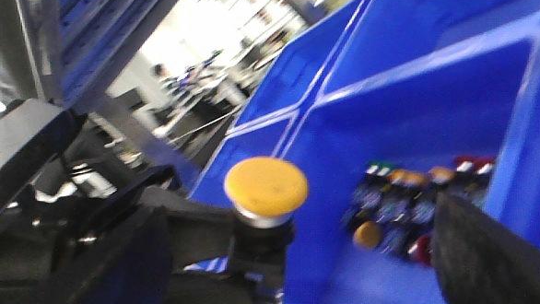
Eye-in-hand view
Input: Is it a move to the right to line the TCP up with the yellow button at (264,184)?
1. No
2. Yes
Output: 1
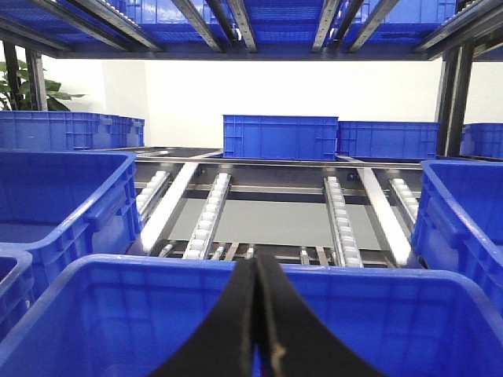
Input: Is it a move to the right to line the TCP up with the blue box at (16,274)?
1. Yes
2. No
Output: 2
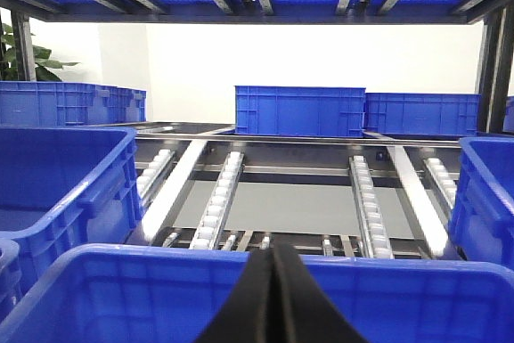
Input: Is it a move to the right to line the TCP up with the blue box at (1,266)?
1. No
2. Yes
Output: 1
